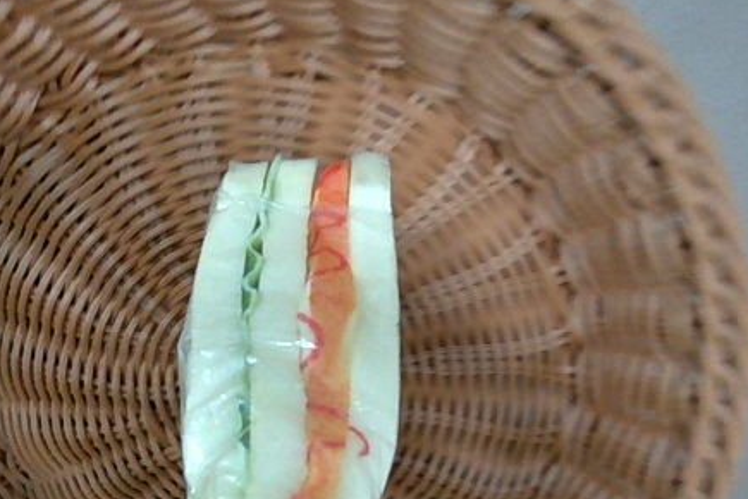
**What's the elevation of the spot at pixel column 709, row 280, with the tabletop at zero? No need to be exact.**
5 cm.

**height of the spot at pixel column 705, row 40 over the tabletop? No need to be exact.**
0 cm.

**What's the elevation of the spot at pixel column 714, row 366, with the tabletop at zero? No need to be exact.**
5 cm.

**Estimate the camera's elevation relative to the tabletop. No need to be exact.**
24 cm.

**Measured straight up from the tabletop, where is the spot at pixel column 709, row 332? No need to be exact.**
5 cm.

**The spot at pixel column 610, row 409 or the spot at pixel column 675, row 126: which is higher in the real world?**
The spot at pixel column 675, row 126.

